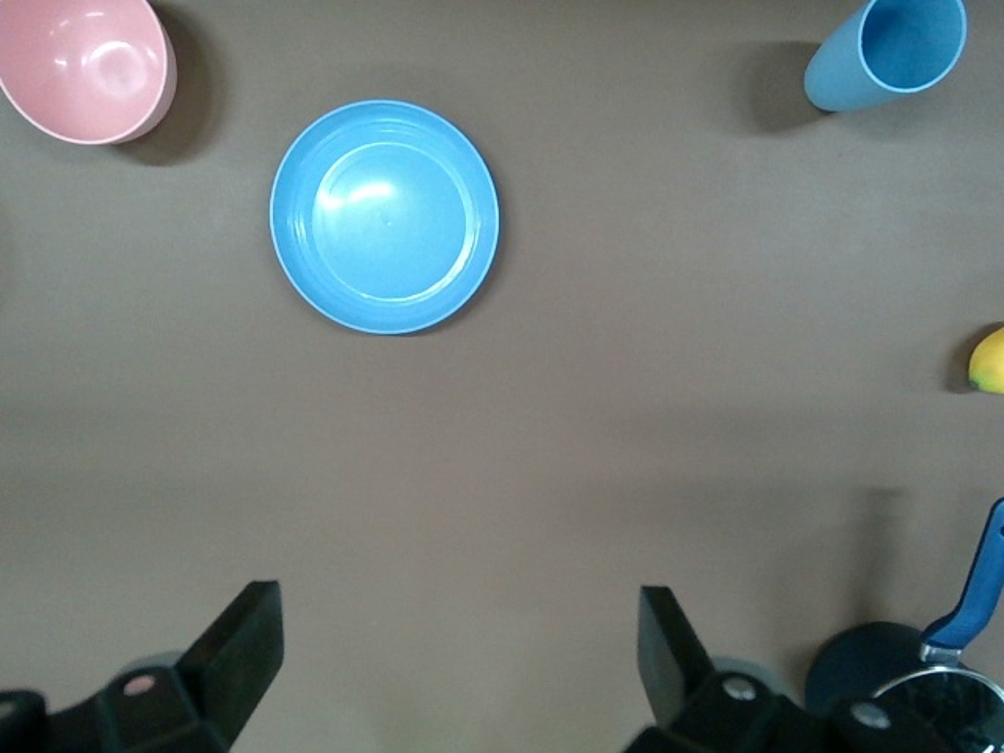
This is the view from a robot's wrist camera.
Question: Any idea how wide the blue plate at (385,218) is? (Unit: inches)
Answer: Approximately 7.9 in.

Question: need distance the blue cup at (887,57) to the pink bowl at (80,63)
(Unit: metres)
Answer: Approximately 0.684 m.

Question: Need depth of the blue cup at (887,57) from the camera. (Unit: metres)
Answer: Approximately 0.504 m.

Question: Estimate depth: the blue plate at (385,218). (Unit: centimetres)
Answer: Approximately 54.3 cm.

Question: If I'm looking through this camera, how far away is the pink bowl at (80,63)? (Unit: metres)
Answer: Approximately 0.516 m.

